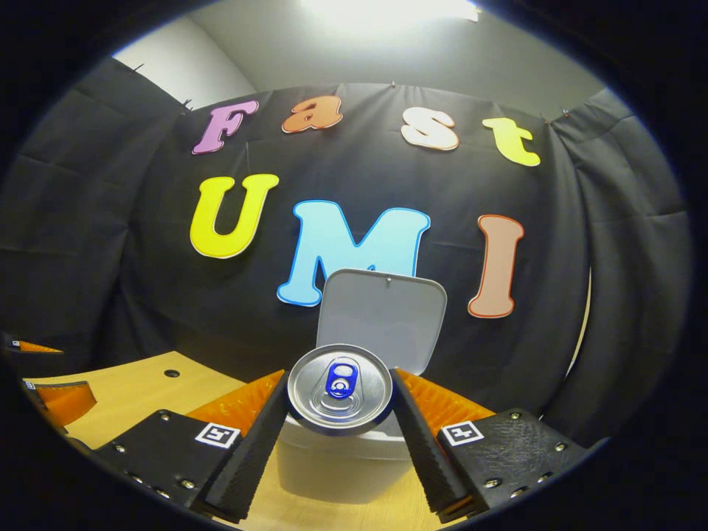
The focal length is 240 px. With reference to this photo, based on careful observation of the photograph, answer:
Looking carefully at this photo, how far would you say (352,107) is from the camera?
644mm

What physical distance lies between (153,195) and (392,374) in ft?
3.34

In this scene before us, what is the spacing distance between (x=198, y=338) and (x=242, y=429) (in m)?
0.76

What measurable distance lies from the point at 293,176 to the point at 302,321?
0.46 meters

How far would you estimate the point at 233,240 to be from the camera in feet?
1.97

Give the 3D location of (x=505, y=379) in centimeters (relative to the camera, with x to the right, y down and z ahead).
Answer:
(46.2, 37.5, 51.3)

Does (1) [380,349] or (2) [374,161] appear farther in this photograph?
(2) [374,161]

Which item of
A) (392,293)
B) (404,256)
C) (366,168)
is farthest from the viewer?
(366,168)

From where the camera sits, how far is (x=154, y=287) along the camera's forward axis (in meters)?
0.64

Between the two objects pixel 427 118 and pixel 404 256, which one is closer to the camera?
pixel 404 256

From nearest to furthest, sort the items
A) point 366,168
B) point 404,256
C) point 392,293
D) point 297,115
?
point 392,293 → point 404,256 → point 366,168 → point 297,115

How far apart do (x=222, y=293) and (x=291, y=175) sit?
1.459 feet

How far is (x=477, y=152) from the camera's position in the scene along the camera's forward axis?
0.57m

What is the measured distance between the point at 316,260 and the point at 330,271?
0.05 metres

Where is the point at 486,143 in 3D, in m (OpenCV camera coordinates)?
(0.431, -0.444, 0.568)

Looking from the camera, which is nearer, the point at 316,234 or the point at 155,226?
the point at 316,234

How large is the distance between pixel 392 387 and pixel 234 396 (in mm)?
93

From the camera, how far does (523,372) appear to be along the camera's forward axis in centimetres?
49.2

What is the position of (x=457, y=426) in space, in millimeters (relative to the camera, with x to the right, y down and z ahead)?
(43, 72, 66)

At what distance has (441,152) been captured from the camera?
1.900 feet

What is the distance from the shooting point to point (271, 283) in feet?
1.92

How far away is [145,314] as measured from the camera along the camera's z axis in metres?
0.61

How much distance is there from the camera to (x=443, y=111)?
0.60 metres
